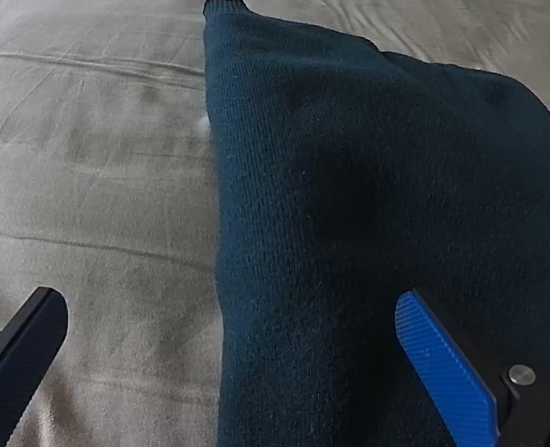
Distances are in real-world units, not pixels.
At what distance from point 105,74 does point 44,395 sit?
0.685 ft

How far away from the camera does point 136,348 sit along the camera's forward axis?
0.518 ft

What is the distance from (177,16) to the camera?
0.964 feet

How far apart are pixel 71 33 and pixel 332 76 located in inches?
8.80

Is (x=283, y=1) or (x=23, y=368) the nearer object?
(x=23, y=368)

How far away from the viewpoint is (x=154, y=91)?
9.44 inches

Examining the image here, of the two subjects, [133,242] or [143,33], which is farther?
[143,33]

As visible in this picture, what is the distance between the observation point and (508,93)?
9.85 inches

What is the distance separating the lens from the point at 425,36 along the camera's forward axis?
33.2 cm

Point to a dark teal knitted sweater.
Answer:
[392,216]

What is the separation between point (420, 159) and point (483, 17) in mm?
363

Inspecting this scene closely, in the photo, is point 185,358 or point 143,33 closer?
point 185,358

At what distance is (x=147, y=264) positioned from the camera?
0.18 meters

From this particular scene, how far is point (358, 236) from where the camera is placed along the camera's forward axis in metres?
0.15

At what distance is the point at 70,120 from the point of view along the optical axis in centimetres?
21.7

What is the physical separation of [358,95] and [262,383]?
0.447 ft

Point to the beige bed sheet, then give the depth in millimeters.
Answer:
[0,112], 212 millimeters

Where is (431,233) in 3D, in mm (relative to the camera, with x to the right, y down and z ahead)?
(64, 6, 155)

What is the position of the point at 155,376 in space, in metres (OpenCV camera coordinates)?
(-0.048, 0.065, 0.153)
